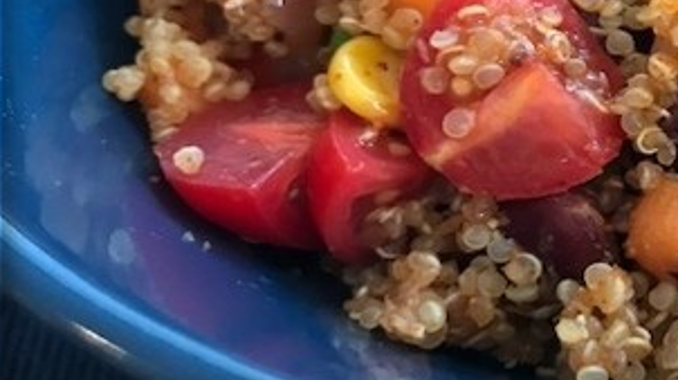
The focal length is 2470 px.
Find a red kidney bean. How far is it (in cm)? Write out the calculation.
Position in the image: (562, 230)
Edge pixels: (499, 205), (616, 255)
Apparent size = sqrt((616 - 499)^2 + (255 - 205)^2) = 127 px
Actual size: about 1.2 cm
Distance = focal length * actual size / apparent size = 2470 * 1.2 / 127 = 23.3 cm
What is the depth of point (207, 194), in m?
0.23
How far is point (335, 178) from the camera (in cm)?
22.9
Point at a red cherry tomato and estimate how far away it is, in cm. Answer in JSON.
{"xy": [521, 102], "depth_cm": 22.5}
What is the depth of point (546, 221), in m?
0.23
